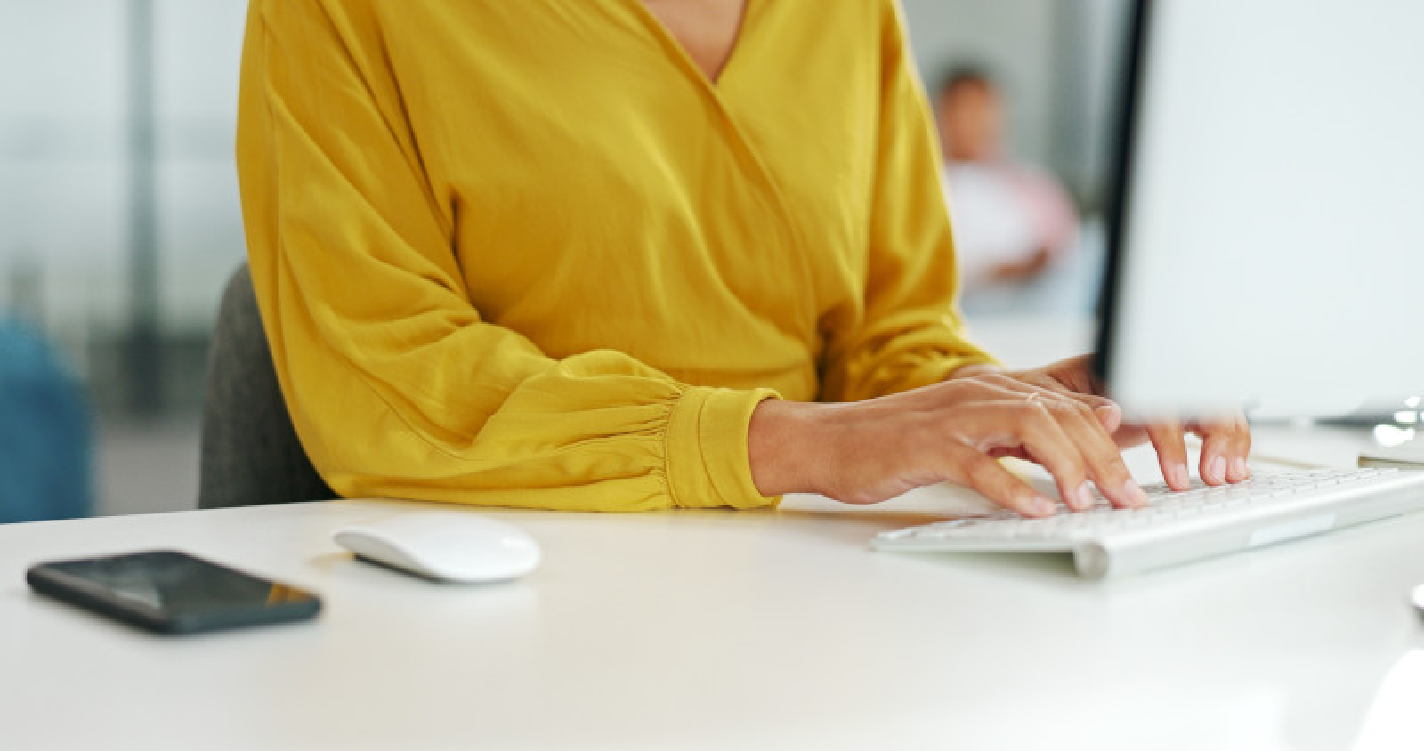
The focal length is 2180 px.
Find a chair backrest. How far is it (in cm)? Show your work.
Pixel: (250, 415)
Opposite edges: (234, 273), (262, 502)
Apparent span = √((262 − 234)² + (502 − 273)²) = 231 px
Physical span ≈ 15.8 cm
Depth = focal length × physical span / apparent span = 2180 × 15.8 / 231 = 149.1 cm
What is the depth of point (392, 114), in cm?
136.1
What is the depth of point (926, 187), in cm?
160.8
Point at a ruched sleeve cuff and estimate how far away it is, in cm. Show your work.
Pixel: (712, 449)
Opposite edges: (712, 506), (714, 388)
Apparent span = √((714 − 712)² + (506 − 388)²) = 118 px
Physical span ≈ 6.5 cm
Depth = focal length × physical span / apparent span = 2180 × 6.5 / 118 = 120.1 cm
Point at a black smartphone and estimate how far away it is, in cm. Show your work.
Pixel: (171, 593)
Opposite edges: (25, 575), (317, 607)
Apparent span = √((317 − 25)² + (607 − 575)²) = 294 px
Physical span ≈ 13.2 cm
Depth = focal length × physical span / apparent span = 2180 × 13.2 / 294 = 97.9 cm
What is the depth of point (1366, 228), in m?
1.049
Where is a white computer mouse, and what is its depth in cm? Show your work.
Pixel: (444, 545)
Opposite edges: (331, 534), (538, 554)
Apparent span = √((538 − 331)² + (554 − 534)²) = 208 px
Physical span ≈ 9.9 cm
Depth = focal length × physical span / apparent span = 2180 × 9.9 / 208 = 103.8 cm
